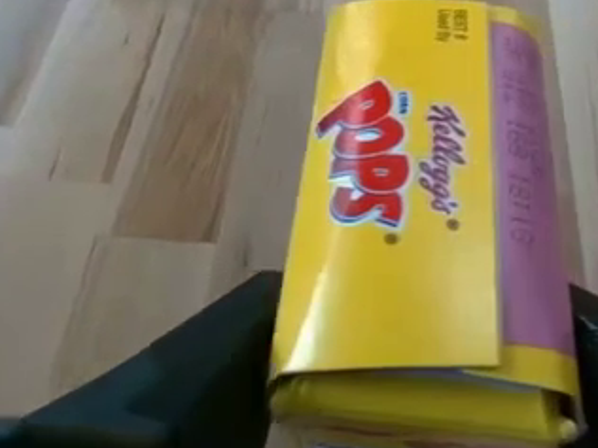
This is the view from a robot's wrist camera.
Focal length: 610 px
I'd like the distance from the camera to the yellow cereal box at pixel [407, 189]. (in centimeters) 8
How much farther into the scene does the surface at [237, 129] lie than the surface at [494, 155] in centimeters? 16
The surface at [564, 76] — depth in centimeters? 25
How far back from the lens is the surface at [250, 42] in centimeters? 27
